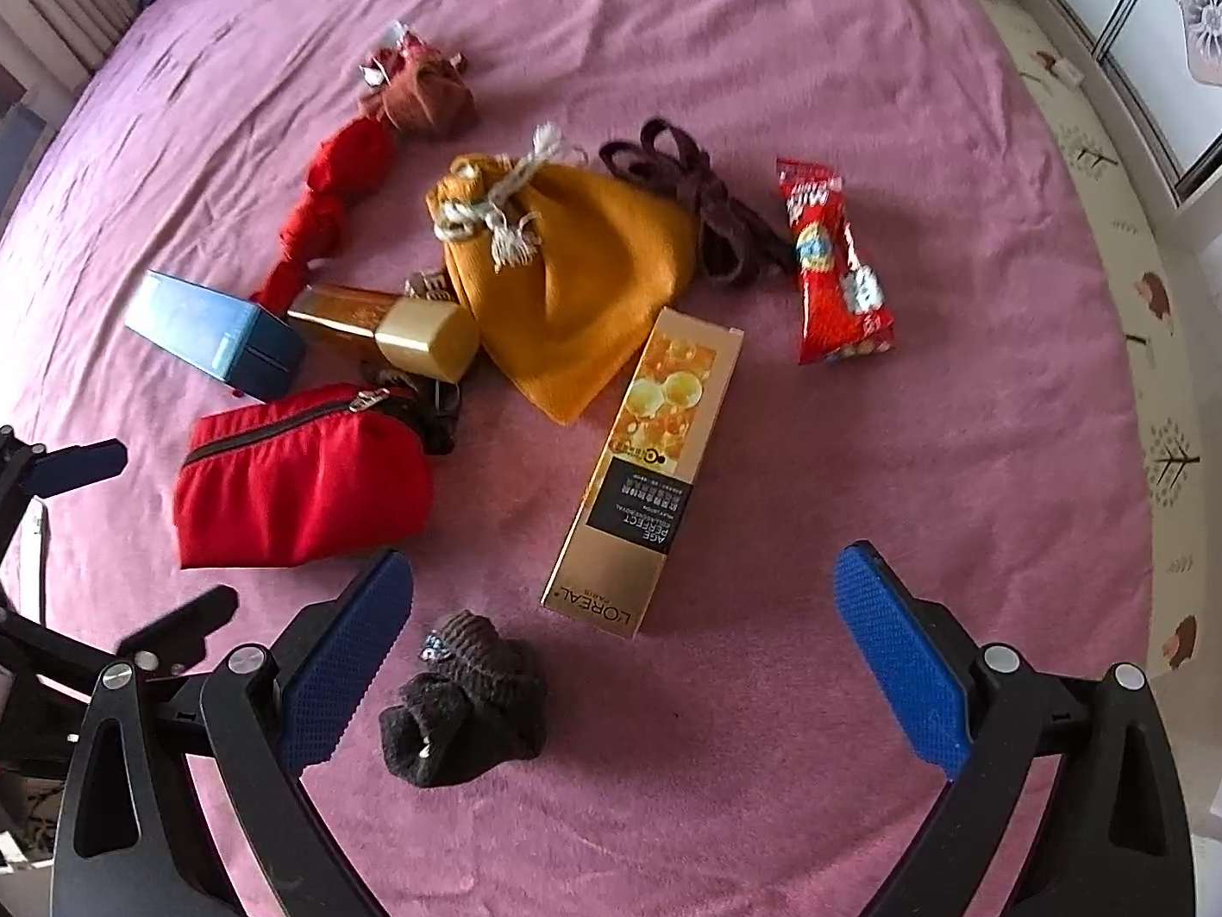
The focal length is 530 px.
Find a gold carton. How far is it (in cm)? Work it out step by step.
Pixel: (648, 467)
Edge pixels: (586, 624), (707, 320)
Size in pixels = √((707 - 586)² + (624 - 320)²) = 327 px
True size ≈ 12.2 cm
Distance from the camera = focal length · true size / size in pixels = 530 · 12.2 / 327 = 19.8 cm
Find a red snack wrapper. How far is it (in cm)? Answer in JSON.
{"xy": [836, 269], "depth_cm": 22.1}
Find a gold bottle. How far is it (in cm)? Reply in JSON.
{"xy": [389, 330], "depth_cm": 21.3}
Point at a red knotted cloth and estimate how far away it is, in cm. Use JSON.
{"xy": [323, 208], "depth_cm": 26.6}
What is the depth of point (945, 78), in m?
0.275
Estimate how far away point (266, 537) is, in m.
0.196
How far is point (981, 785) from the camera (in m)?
0.041
